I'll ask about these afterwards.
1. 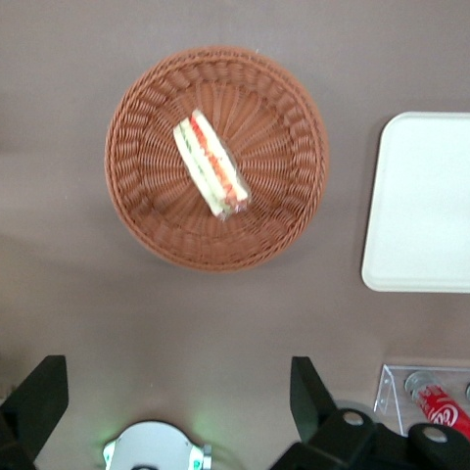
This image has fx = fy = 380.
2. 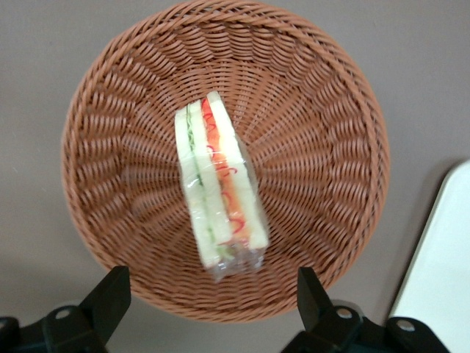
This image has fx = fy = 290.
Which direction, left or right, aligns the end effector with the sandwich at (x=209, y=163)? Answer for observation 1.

With the gripper as reference, the sandwich at (x=209, y=163) sits to the right.

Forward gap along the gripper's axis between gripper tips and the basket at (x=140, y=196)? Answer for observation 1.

The gripper's remaining advance to be level with the basket at (x=140, y=196) is 15.6 inches.

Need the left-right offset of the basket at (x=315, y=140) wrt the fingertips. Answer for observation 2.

Centering the tool tip on the basket at (x=315, y=140) calls for a sideways translation of 3.6 inches right.

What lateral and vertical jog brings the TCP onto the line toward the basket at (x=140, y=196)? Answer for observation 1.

Before approaching the basket at (x=140, y=196), the arm must first move 3.4 inches left and 2.0 inches up.

